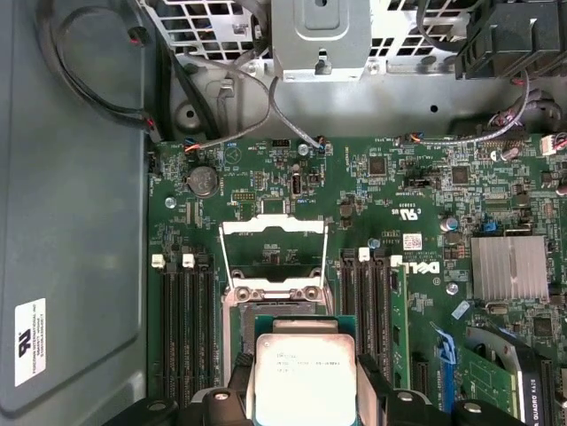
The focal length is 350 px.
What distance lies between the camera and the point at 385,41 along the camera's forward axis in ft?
0.786

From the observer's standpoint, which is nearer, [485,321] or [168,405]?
[168,405]

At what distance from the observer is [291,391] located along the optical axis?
14.0cm

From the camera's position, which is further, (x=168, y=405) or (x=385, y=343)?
(x=385, y=343)

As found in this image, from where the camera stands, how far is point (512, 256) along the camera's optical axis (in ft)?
0.761

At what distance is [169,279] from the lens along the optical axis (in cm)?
24.1

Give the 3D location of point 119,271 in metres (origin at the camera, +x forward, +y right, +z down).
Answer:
(0.212, -0.100, 0.033)

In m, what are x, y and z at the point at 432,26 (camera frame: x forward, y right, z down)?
(0.221, 0.095, -0.121)

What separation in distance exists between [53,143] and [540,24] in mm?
241

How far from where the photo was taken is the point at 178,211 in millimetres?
248

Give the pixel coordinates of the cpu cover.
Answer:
[274,225]

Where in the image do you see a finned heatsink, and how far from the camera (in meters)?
[509,266], 0.229 meters

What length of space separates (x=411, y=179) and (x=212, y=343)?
175 mm

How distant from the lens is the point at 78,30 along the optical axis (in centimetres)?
17.1

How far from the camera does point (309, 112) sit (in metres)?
0.267

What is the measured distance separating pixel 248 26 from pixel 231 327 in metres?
0.198

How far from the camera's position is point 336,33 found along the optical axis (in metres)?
0.169

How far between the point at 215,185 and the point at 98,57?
101mm

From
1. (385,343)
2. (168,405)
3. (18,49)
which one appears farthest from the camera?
(385,343)
